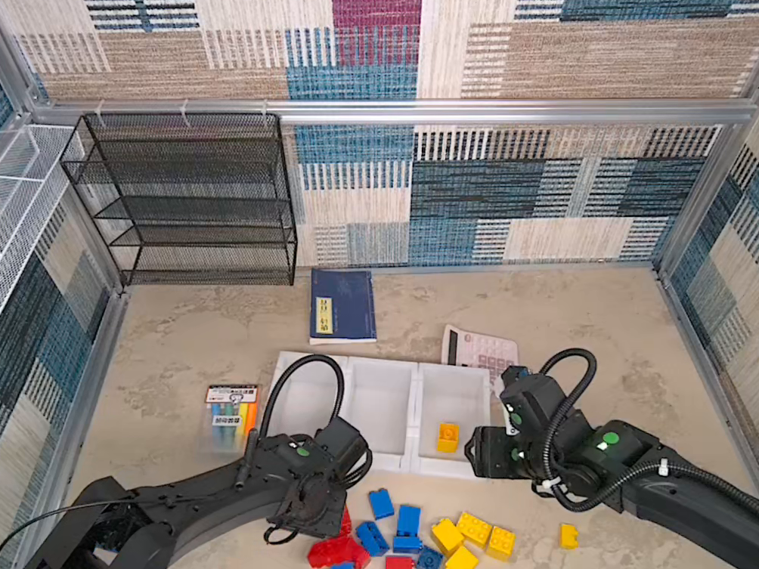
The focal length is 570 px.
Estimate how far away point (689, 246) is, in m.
1.184
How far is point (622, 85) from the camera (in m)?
0.955
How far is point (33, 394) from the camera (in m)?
0.966
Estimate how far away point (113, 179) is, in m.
1.034
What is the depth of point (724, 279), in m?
1.071
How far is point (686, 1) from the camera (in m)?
0.851
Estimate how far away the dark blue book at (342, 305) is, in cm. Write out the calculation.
Real span ≈ 12.7 cm
Endpoints: (311, 305), (374, 305)
Span in the image = 374 - 311 = 63 px
Distance from the camera = focal length * real span / span in the image = 570 * 12.7 / 63 = 114.9 cm
